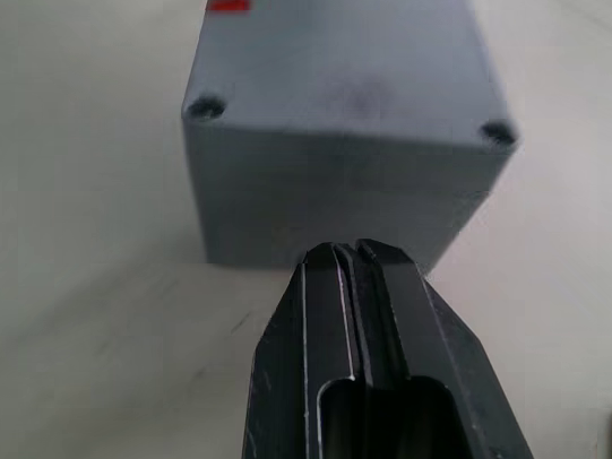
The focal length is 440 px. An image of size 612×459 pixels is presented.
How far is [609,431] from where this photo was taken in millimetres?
119

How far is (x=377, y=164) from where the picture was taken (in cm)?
9.3

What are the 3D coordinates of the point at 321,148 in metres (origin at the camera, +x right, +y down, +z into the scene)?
(0.003, -0.016, 0.090)

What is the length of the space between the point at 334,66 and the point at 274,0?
0.027 metres

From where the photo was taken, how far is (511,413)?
0.196 feet

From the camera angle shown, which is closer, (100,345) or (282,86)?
(282,86)

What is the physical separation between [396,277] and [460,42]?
0.064 meters

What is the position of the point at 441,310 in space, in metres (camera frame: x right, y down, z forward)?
(0.023, 0.014, 0.075)

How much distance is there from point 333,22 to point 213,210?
0.177 ft

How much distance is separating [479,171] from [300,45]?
0.159 feet

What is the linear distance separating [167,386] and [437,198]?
0.082 metres

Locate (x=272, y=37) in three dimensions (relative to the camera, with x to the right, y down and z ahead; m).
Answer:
(-0.007, -0.043, 0.101)

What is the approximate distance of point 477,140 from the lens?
3.52 inches

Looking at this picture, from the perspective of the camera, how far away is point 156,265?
13.3cm

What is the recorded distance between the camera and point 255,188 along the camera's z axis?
3.99 inches

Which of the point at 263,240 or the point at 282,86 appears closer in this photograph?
the point at 282,86

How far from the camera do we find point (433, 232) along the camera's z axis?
113 millimetres

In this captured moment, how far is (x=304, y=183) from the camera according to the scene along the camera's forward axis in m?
0.099

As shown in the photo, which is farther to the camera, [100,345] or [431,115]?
[100,345]

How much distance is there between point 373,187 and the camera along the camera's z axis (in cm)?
9.9
